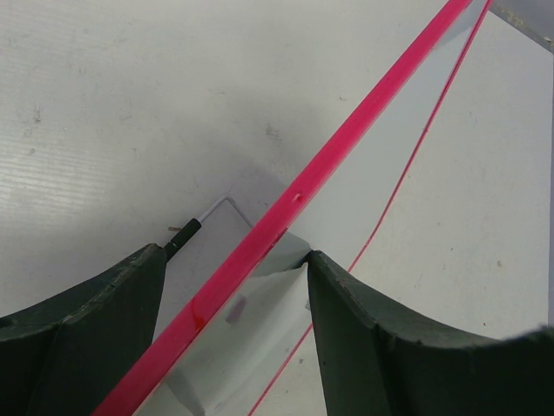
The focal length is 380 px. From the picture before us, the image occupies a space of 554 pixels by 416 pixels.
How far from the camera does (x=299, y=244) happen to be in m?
0.134

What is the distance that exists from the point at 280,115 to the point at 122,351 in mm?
294

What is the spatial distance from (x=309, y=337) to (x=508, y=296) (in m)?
0.414

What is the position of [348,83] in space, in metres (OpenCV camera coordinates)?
(0.077, -0.135, 0.419)

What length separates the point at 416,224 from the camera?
486 mm

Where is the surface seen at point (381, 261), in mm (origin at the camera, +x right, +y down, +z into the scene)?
(119, 61, 444)

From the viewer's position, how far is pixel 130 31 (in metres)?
0.280

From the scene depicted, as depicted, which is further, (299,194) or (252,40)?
(252,40)

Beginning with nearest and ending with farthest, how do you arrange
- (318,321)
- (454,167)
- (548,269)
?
1. (318,321)
2. (454,167)
3. (548,269)

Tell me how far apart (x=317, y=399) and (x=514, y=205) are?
0.472 metres

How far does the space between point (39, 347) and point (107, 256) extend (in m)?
0.221

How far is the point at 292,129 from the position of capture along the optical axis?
0.370 metres

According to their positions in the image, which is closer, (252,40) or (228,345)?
(228,345)

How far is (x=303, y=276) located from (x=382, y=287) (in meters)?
0.309

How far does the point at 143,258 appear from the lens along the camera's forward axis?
124 mm

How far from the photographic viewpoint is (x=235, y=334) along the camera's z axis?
0.443 ft

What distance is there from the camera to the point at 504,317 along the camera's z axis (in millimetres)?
616

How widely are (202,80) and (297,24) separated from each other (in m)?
0.128

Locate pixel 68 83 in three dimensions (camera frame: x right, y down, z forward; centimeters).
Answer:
(-14.6, -8.8, 25.3)

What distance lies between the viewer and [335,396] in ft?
0.334

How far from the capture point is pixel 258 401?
336 mm

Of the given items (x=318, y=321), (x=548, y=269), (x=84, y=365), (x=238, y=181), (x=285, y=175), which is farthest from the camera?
(x=548, y=269)
